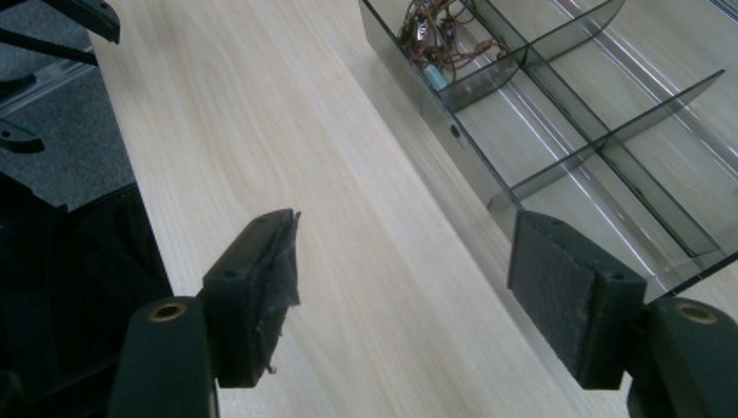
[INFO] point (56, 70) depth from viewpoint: 115.2cm.
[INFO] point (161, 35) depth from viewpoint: 25.6cm.
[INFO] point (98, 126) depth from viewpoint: 105.8cm.
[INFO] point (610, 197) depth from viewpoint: 17.8cm.
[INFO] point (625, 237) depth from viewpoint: 17.1cm.
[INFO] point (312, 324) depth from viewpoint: 17.9cm.
